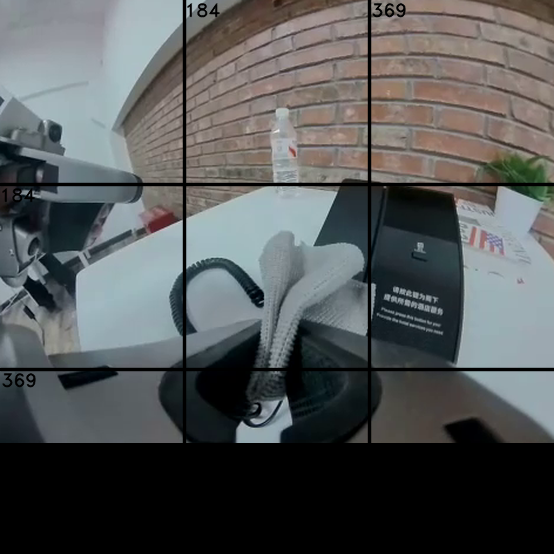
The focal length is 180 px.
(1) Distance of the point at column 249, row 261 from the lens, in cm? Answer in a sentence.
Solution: In this image, the depth of the point at column 249, row 261 is roughly 24.0 centimetres.
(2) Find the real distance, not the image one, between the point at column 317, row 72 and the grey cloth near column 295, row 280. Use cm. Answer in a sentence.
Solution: Taking depth into account, the point at column 317, row 72 and the grey cloth near column 295, row 280 are 55.2 centimetres apart.
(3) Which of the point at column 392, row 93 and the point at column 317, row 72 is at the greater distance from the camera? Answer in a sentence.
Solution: Measured from the camera, the farther of the point at column 392, row 93 and the point at column 317, row 72 is the point at column 317, row 72.
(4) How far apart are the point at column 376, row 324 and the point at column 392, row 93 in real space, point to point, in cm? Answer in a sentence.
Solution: distance from the point at column 376, row 324 to the point at column 392, row 93 is roughly 48.6 centimetres
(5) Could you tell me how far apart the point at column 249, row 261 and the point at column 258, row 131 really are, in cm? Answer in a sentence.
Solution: From the point at column 249, row 261 to the point at column 258, row 131 it is 52.3 centimetres.
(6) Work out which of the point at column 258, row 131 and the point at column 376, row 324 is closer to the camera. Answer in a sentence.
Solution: The point at column 258, row 131 and the point at column 376, row 324 differ in depth, and the closer of them is the point at column 376, row 324.
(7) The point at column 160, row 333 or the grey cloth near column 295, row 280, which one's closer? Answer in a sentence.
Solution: In the depth comparison of the grey cloth near column 295, row 280 and the point at column 160, row 333, the closer one is the grey cloth near column 295, row 280.
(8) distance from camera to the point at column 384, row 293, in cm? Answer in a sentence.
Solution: The estimated depth of the point at column 384, row 293 from the camera is 10.4 centimetres.
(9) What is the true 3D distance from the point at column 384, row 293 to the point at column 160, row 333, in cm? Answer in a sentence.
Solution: The point at column 384, row 293 and the point at column 160, row 333 sit about 20.2 centimetres from each other.
